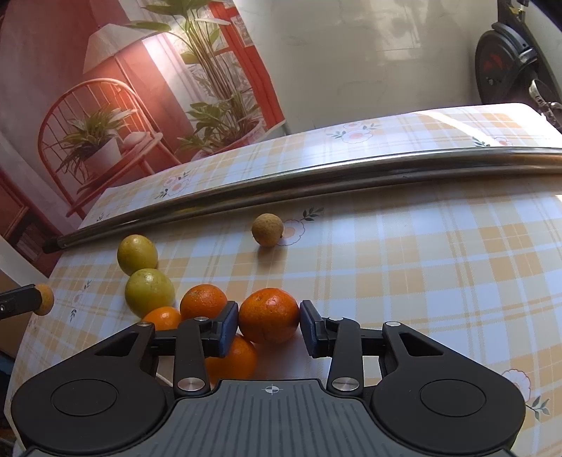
From the camera, how far is the bench at (x=345, y=246) (m)? Answer in JSON.

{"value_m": 0.200}

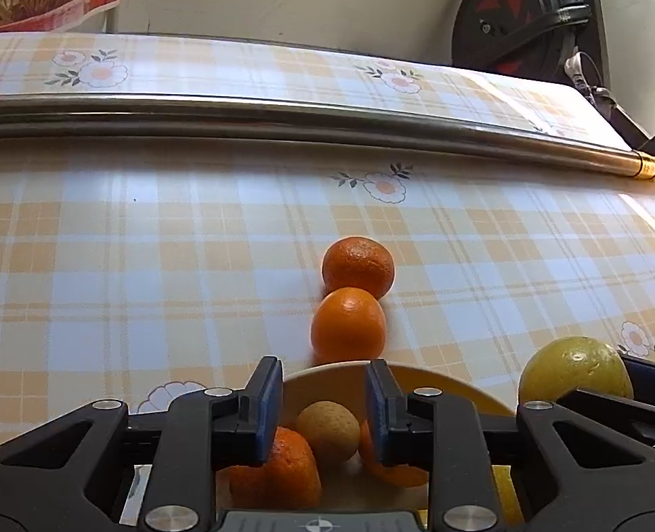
From the camera, how far is point (x=43, y=262) (m)? Answer in JSON.

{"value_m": 0.228}

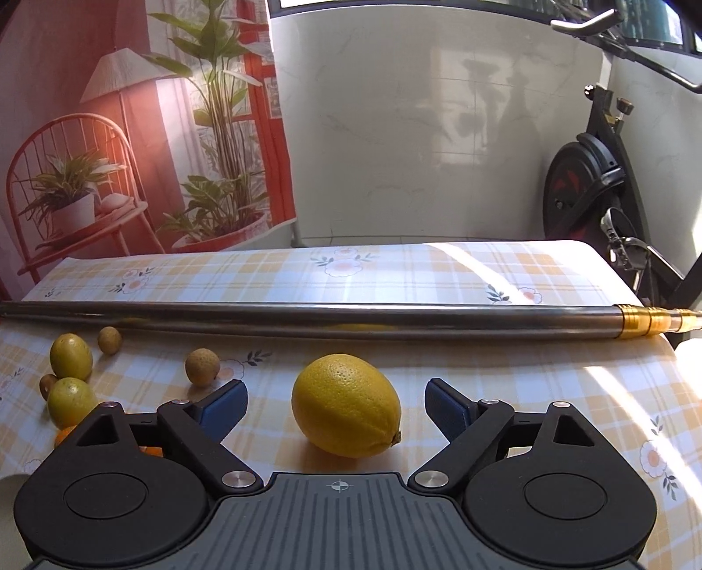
From the camera, how far is the lemon at (x=347, y=406) (m)? Answer in JSON.

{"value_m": 0.150}

